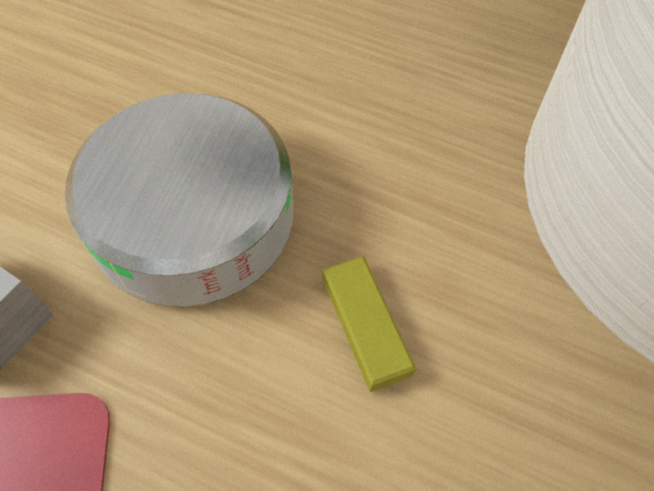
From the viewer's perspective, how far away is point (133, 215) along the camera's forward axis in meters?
0.212

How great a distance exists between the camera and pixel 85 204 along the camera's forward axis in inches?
8.44

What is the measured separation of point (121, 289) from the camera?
232 mm

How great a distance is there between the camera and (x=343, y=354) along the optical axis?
0.225 m

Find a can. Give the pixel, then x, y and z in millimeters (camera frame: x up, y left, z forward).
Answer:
(182, 198), at (17, 53, 217)

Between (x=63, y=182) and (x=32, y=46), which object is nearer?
(x=63, y=182)

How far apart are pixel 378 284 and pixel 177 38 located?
0.562 ft

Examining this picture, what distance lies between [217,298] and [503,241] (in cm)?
12.1

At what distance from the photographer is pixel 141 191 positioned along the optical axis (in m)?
0.218

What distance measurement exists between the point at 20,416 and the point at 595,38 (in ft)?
0.770

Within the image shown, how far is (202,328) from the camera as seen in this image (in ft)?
0.751

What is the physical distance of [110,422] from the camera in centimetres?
21.1

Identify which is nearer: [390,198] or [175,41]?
[390,198]

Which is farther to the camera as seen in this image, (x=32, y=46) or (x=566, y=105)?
(x=32, y=46)

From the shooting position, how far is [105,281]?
0.781ft

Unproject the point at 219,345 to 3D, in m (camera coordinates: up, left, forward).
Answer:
(-0.038, 0.041, 0.226)

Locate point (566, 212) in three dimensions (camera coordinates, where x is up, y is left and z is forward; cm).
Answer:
(1.3, -9.1, 22.6)

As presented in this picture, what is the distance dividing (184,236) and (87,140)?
60 mm
